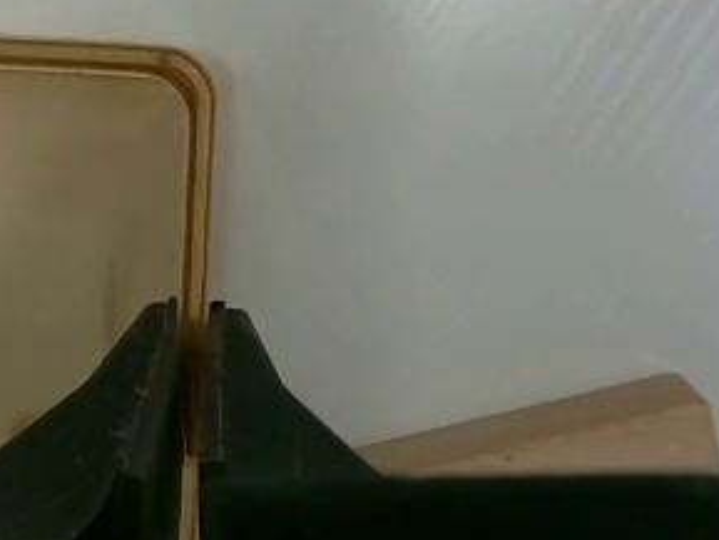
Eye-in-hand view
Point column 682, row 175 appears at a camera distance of 179 mm.
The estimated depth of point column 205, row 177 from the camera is 171 mm.
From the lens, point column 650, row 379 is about 188 mm away.
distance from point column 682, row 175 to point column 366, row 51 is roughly 60 mm
